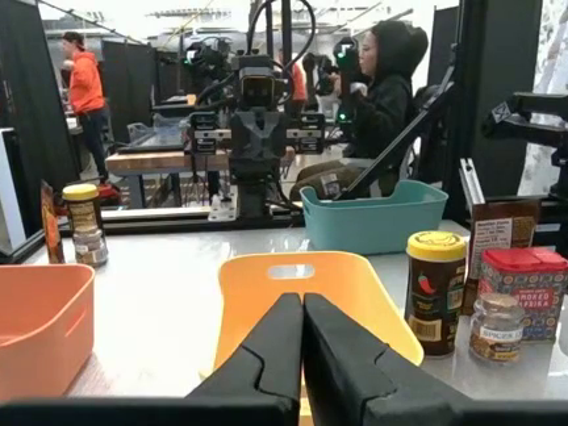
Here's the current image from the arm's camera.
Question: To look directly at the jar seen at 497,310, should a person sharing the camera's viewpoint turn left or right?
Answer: Right

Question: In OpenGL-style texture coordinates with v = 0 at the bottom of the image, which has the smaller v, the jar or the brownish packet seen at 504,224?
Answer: The jar

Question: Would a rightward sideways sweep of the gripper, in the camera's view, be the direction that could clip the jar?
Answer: Yes

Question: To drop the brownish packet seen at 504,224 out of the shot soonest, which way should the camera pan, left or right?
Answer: Left

